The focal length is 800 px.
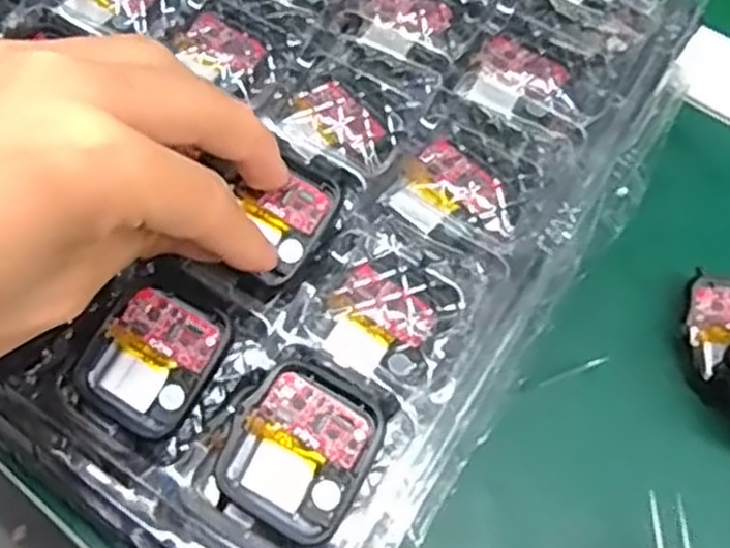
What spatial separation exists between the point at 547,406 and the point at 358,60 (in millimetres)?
147

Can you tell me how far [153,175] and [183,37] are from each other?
121 millimetres

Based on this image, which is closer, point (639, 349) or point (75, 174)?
point (75, 174)

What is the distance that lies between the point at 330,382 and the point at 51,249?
3.65 inches

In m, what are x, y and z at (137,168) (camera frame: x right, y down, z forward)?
(-0.053, -0.025, 0.181)

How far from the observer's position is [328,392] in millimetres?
236

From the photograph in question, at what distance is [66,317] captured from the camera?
207mm

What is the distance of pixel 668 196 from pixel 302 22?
16.9 cm

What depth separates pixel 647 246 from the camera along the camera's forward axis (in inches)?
13.41

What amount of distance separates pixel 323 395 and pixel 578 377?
0.420 feet

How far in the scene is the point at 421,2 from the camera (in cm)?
29.9

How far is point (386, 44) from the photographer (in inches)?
11.51

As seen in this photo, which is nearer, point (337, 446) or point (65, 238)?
point (65, 238)

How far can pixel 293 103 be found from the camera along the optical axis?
279 mm

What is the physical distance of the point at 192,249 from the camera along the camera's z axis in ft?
0.792

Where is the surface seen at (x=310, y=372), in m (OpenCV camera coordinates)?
(-0.016, 0.028, 0.237)

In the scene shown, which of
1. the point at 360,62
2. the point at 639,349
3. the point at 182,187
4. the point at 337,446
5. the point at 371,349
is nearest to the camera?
the point at 182,187

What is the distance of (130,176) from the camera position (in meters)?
0.180

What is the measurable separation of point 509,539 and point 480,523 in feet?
0.035

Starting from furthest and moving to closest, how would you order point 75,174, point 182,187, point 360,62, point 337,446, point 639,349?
point 639,349
point 360,62
point 337,446
point 182,187
point 75,174

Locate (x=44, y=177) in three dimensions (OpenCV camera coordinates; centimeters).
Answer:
(-7.1, -2.1, 16.9)

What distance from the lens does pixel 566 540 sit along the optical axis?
304mm
